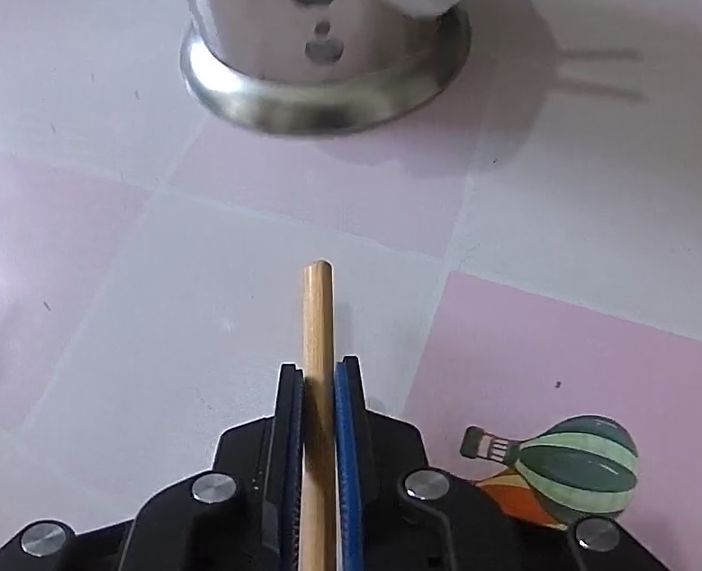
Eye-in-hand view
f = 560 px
Input: Let me know the depth of point (x=139, y=255). (Unit: centimetres) Number only.
Output: 16.9
Input: quick q: point (x=256, y=42) farther from cam than point (x=470, y=439)?
Output: Yep.
Input: Say the depth of point (x=623, y=321). (Unit: centimetres) Number only.
Output: 14.7
Input: Point (x=274, y=326) is it farther from camera than point (x=452, y=117)?
Output: Nope.
Input: Need depth of point (x=59, y=149) from the camera. (Unit: centimetres) Number only.
Output: 19.6
